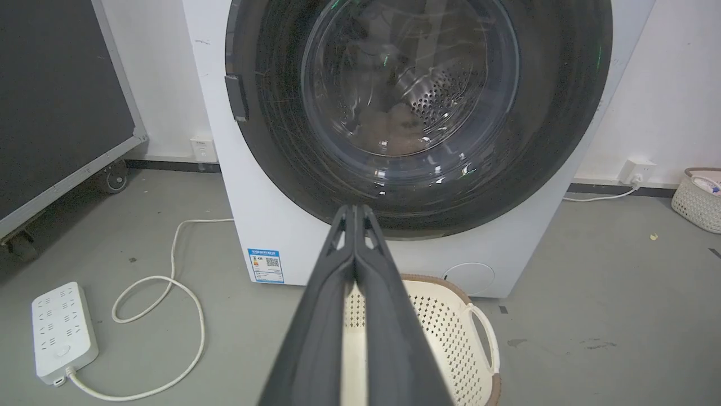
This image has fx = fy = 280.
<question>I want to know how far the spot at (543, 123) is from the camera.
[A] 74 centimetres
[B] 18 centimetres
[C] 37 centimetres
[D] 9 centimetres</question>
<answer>C</answer>
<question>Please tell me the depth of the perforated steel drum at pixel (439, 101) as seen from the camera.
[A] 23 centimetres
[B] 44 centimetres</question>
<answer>B</answer>
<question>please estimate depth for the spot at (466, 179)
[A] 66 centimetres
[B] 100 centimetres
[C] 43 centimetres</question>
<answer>C</answer>
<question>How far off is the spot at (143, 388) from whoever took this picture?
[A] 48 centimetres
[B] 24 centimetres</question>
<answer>A</answer>
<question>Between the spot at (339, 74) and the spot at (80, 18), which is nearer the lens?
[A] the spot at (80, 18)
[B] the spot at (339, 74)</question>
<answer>B</answer>
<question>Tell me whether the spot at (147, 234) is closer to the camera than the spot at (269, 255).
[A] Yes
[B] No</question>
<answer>B</answer>
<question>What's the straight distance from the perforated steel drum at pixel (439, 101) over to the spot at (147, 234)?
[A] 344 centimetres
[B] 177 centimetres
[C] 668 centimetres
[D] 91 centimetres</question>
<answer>D</answer>
